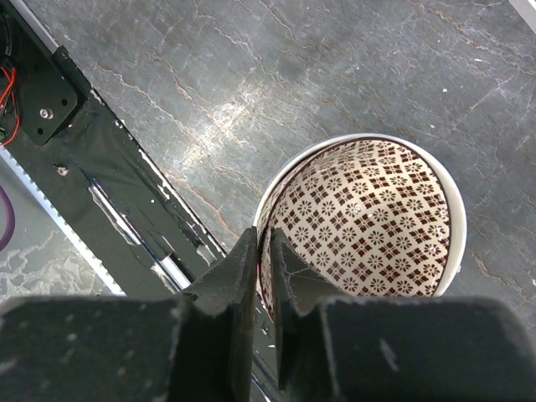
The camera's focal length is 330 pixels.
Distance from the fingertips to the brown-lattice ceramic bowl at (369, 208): 3.2 inches.
